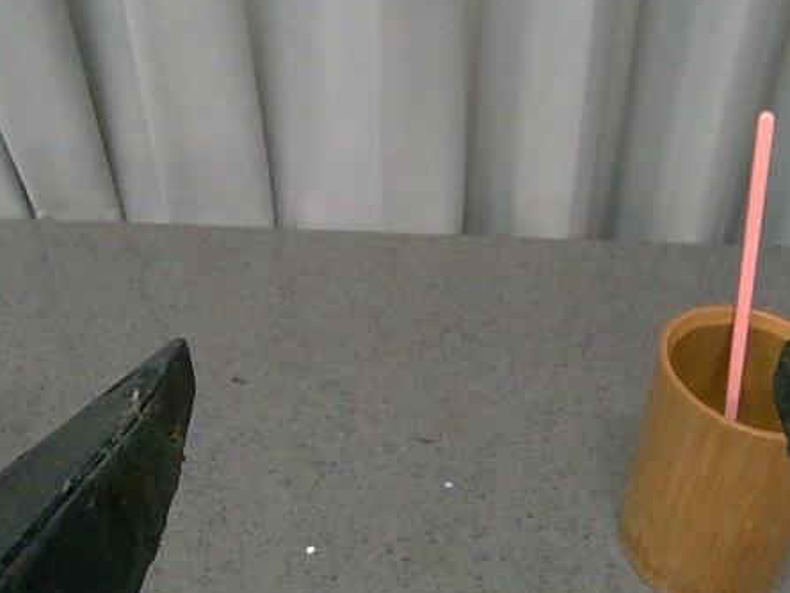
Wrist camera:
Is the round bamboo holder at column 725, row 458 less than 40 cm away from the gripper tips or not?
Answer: yes
